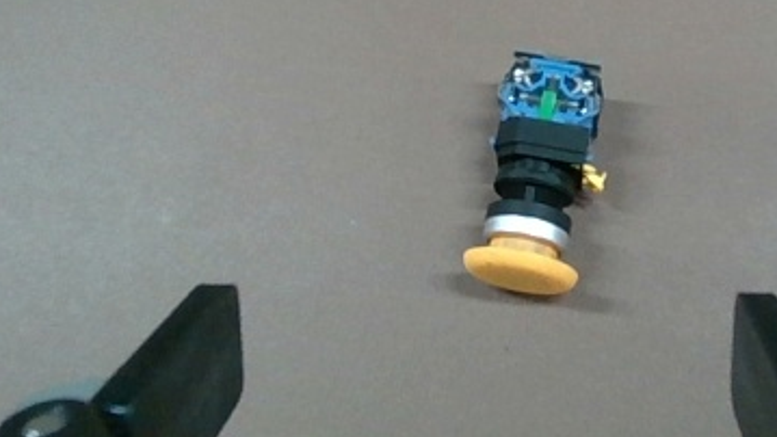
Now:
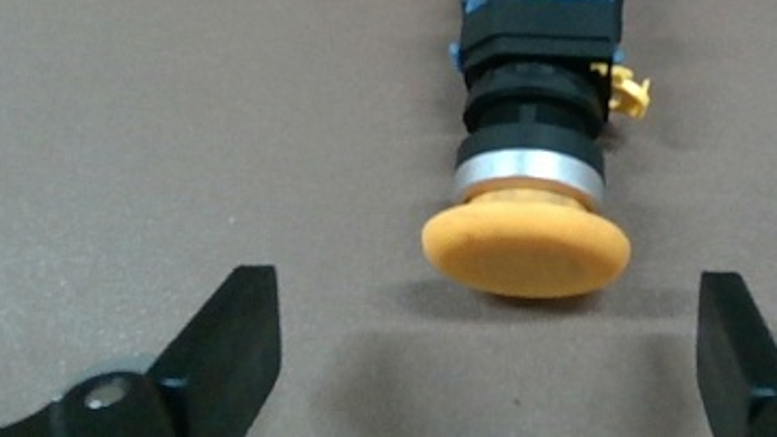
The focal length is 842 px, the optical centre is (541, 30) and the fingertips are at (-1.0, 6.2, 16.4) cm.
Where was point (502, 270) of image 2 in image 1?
[505, 279]
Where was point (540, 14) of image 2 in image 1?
[544, 131]
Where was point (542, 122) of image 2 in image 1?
[537, 200]
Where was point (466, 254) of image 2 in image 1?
[486, 270]
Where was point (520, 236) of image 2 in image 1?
[516, 267]
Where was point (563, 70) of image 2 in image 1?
[554, 167]
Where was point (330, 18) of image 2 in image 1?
[417, 96]
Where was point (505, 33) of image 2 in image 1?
[522, 141]
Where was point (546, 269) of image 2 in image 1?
[530, 282]
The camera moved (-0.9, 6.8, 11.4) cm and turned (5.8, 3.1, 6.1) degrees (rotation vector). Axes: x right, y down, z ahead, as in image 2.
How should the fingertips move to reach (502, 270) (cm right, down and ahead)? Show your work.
In image 1: (505, 279)
Lens distortion: small
With the camera's turn undone = (505, 279) rotated by (-5.8, -3.1, -6.1) degrees = (490, 381)
Shift in y = 381 - 270 = 111 px
Pixels from centre = 381 - 30 = 351 px
Depth = (focal length * move down - pixels from centre * move ahead) / shift = (842 * 6.8 - 351 * 11.4) / 111 = (5725.6 - 4001.4) / 111 = 1724.2 / 111 = 15.5 cm
Right of the camera = (x - centre x) * depth / focal length = (502 - 541) * 15.5 / 842 = -0.7 cm
Down from the camera = (y - centre y) * depth / focal length = (270 - 30) * 15.5 / 842 = 4.4 cm
From the fingertips = (right, down, depth) - fingertips = (-0.7, 4.4, 15.5) - (-1.0, 6.2, 16.4) = (0.3, -1.8, -0.9) cm
Is that point where the fingertips would close? no
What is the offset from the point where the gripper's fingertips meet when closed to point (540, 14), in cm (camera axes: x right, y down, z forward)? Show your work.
In image 1: (544, 131)
Lens distortion: small
With the camera's turn undone = (544, 131) rotated by (-5.8, -3.1, -6.1) degrees = (514, 220)
Shift in y = 220 - 14 = 206 px
Pixels from centre = 220 - 30 = 190 px
Depth = (focal length * move down - pixels from centre * move ahead) / shift = (842 * 6.8 - 190 * 11.4) / 206 = (5725.6 - 2166) / 206 = 3559.6 / 206 = 17.3 cm
Right of the camera = (x - centre x) * depth / focal length = (540 - 541) * 17.3 / 842 = 0.0 cm
Down from the camera = (y - centre y) * depth / focal length = (14 - 30) * 17.3 / 842 = -0.3 cm
From the fingertips = (right, down, depth) - fingertips = (0.0, -0.3, 17.3) - (-1.0, 6.2, 16.4) = (1.0, -6.5, 0.9) cm
Is that point where the fingertips would close? no
